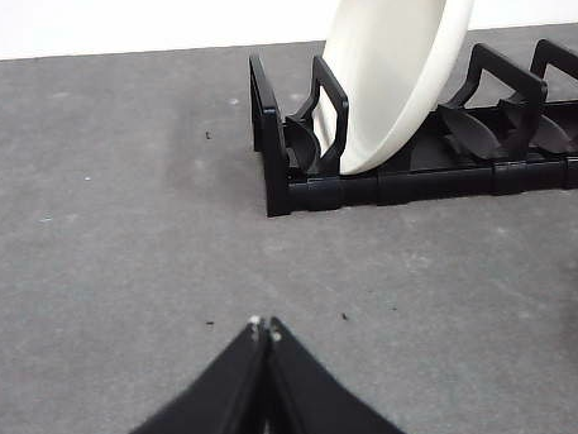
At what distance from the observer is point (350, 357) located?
0.932 ft

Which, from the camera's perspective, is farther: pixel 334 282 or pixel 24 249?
pixel 24 249

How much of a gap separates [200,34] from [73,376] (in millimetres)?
562

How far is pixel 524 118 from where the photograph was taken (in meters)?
0.40

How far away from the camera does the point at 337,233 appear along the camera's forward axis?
0.38 m

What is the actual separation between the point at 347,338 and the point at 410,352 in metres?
0.03

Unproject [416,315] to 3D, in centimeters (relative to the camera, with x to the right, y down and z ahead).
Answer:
(6.8, 5.3, 30.9)

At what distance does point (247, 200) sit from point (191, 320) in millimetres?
127

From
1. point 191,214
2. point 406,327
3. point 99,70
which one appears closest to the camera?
point 406,327

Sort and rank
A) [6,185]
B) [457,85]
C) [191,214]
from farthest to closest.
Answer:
1. [457,85]
2. [6,185]
3. [191,214]

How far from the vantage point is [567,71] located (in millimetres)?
441

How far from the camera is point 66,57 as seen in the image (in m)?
0.71

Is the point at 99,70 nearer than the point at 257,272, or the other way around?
the point at 257,272

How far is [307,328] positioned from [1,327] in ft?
0.54

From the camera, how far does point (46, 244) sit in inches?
14.37

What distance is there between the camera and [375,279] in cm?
33.5

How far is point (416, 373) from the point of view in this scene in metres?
0.28

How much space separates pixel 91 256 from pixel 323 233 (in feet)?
0.48

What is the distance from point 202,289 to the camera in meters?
0.33

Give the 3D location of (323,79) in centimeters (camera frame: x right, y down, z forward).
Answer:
(2.5, -10.1, 42.2)

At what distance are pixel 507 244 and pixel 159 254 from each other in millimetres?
216

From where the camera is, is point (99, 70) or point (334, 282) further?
point (99, 70)

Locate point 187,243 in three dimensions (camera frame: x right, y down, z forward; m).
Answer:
(-0.065, 0.017, 0.366)
